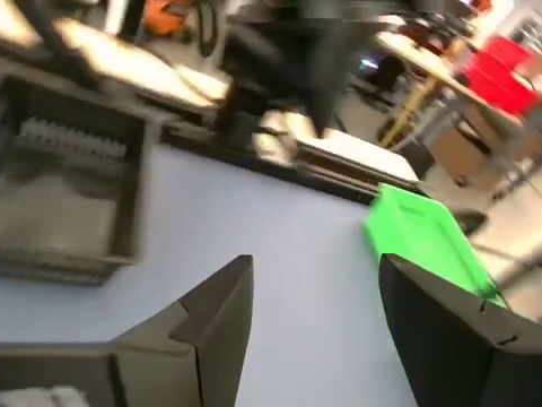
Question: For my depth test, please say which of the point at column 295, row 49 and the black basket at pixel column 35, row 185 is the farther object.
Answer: The black basket at pixel column 35, row 185

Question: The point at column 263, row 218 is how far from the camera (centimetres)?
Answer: 36.8 cm

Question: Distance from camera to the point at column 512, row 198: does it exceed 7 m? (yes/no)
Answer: No

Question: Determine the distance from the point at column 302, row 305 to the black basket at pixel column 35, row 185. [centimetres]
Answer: 22.8 cm

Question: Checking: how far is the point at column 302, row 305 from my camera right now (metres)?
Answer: 0.319 m

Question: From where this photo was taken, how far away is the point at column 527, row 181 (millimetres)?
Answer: 3150 mm

